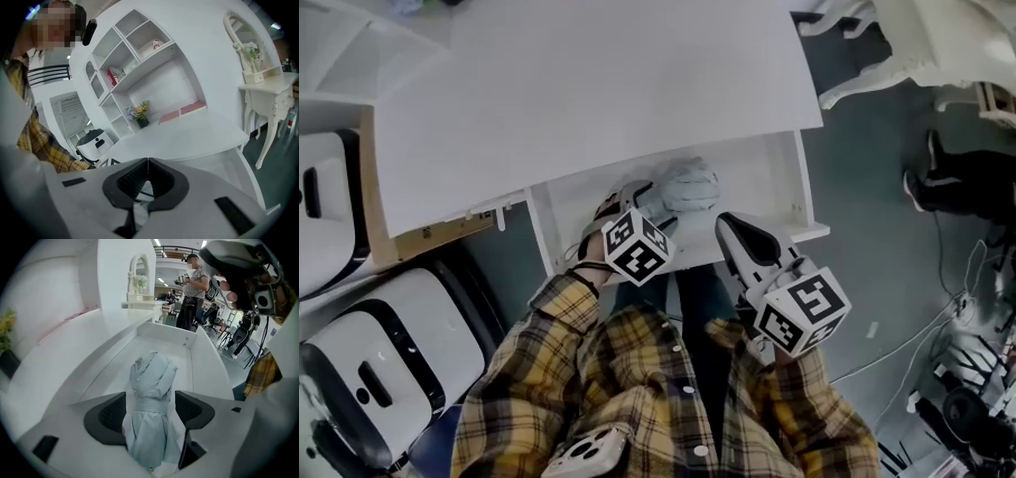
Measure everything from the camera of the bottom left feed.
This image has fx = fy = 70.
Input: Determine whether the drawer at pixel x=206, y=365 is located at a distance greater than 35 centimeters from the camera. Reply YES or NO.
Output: NO
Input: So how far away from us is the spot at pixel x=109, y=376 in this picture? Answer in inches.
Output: 7.6 inches
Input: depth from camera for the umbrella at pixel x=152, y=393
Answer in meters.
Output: 0.103 meters
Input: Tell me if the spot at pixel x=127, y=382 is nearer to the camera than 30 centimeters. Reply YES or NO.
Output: YES
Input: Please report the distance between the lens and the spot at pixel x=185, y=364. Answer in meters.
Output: 0.246 meters
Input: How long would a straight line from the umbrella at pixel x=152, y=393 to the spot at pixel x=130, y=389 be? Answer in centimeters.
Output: 9.5 centimeters
